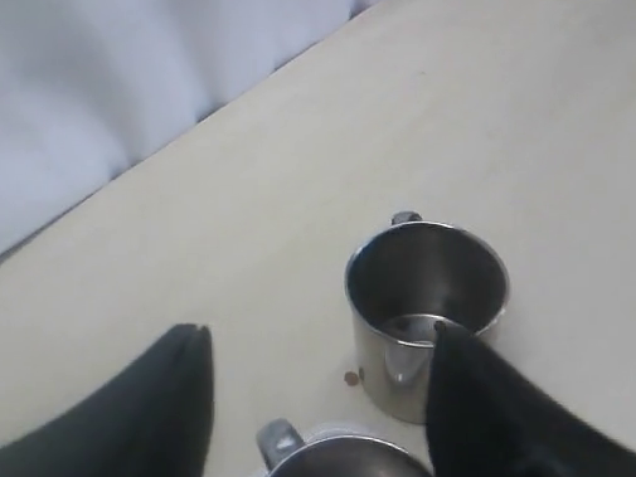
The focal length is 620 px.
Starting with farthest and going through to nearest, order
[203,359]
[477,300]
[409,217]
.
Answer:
[409,217]
[477,300]
[203,359]

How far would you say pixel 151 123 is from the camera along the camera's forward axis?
1.782 feet

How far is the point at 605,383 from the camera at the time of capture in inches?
13.73

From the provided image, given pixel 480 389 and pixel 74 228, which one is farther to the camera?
pixel 74 228

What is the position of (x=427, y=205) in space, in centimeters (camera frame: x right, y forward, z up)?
(8.3, 46.9, 2.5)

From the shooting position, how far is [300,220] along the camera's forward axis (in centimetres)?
47.4

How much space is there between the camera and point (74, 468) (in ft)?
0.22

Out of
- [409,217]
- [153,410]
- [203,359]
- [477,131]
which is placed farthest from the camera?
[477,131]

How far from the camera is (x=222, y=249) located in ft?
1.51

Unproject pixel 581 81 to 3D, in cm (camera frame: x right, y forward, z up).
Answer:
(23.9, 56.3, 14.3)

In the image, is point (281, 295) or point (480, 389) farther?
point (281, 295)

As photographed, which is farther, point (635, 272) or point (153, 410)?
point (635, 272)

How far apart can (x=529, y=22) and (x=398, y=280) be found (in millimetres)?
415

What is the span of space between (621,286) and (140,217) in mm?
353

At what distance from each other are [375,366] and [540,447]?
254mm

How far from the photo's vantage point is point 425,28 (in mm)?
667

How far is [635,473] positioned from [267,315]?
1.152 feet

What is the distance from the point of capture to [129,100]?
0.52 meters

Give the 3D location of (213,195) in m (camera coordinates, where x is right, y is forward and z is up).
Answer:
(-0.085, 0.506, 0.035)

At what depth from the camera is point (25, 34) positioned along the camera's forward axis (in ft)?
1.41

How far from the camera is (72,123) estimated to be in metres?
0.48

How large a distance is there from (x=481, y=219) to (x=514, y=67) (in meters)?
0.22
